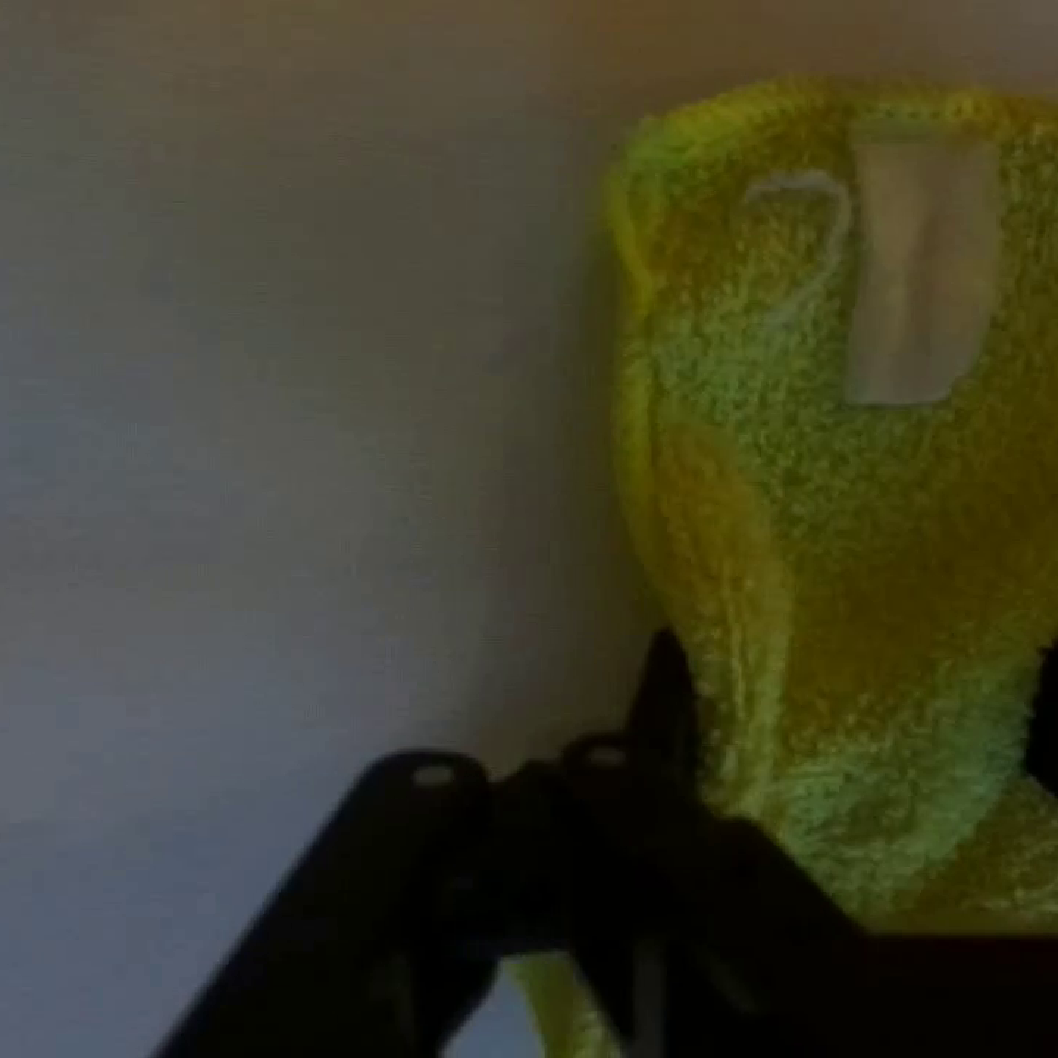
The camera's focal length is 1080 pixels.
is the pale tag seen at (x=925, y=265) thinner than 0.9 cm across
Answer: nope
